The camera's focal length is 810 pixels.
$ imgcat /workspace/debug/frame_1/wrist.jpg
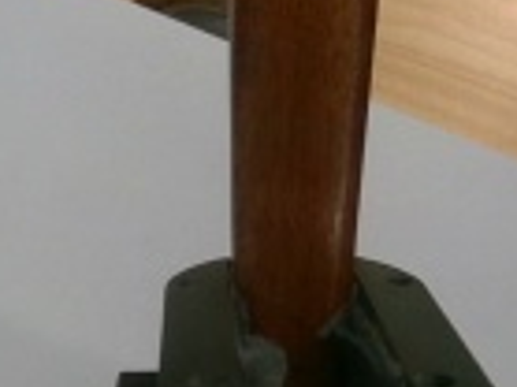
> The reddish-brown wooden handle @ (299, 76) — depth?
About 84 mm
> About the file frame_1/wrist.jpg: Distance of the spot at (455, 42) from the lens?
About 283 mm
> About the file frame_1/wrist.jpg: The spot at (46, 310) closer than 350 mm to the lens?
Yes
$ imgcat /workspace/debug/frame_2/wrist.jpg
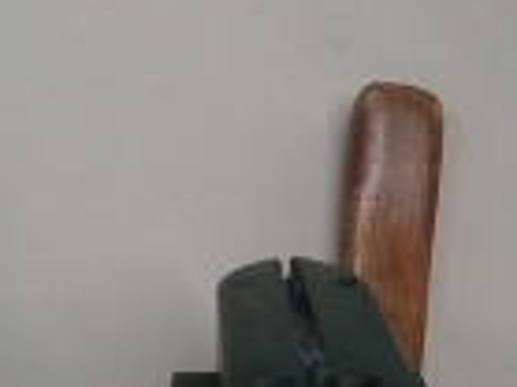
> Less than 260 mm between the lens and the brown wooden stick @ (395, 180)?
Yes
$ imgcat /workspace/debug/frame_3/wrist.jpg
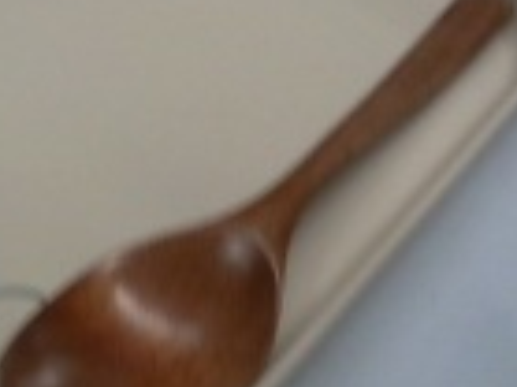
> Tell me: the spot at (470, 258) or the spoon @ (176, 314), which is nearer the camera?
The spoon @ (176, 314)
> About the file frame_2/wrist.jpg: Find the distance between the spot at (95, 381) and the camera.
About 134 mm
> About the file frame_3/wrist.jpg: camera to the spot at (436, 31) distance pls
About 231 mm
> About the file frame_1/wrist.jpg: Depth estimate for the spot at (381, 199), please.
About 226 mm
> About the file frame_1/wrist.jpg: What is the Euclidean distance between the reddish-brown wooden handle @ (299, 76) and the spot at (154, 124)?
About 155 mm
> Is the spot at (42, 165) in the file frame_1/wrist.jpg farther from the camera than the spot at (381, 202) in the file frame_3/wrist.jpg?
Yes
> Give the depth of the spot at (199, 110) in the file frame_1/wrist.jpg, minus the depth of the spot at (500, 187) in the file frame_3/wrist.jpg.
34 mm
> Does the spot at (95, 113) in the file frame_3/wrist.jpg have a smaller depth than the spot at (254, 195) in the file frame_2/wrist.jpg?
No
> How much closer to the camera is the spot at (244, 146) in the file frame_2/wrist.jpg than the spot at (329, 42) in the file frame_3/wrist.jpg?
80 mm
